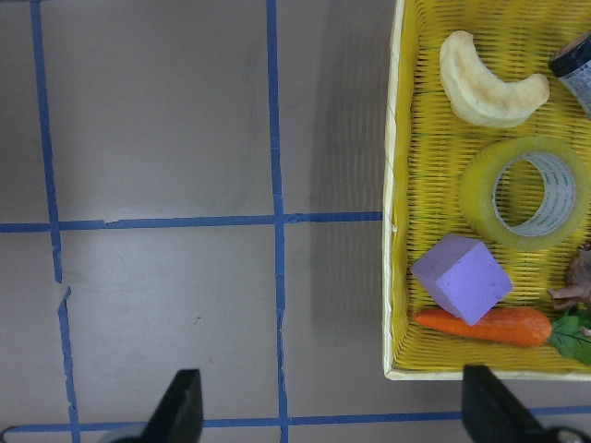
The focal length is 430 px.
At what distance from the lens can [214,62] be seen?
0.440 metres

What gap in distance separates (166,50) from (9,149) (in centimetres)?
19.7

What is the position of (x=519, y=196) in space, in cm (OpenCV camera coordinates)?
(23.8, -2.9, 45.8)

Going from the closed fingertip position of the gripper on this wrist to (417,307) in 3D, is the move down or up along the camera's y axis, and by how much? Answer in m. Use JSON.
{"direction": "down", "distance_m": 0.033}

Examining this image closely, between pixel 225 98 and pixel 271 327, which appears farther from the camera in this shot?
pixel 271 327

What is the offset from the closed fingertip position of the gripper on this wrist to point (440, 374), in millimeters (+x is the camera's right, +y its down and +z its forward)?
(124, 87, 248)

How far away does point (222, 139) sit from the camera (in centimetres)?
45.1

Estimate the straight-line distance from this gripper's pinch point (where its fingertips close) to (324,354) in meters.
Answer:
0.338

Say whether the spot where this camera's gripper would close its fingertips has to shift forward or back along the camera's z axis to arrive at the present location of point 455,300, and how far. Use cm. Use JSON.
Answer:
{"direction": "forward", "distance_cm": 23.6}

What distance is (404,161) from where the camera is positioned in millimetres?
429

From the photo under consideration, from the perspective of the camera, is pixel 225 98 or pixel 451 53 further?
pixel 225 98

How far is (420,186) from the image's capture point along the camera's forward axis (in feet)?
1.482

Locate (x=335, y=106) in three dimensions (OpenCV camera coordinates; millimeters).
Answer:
(41, -122, 448)

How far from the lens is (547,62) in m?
0.438

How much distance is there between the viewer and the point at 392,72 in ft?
1.249

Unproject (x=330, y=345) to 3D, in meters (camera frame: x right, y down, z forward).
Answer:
(0.038, 0.138, 0.484)

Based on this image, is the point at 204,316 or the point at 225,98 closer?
the point at 225,98

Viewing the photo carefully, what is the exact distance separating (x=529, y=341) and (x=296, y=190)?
286 millimetres

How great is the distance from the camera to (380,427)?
49.8 cm

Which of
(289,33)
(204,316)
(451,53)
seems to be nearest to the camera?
(451,53)

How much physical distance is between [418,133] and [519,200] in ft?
0.434

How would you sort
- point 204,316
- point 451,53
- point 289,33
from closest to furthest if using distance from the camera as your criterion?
point 451,53, point 289,33, point 204,316

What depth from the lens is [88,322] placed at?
478 millimetres

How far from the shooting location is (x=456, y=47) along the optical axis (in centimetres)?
40.3

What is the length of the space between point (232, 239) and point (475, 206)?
0.822ft

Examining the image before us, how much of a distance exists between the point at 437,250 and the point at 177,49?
0.336 m

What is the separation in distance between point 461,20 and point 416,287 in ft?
0.907
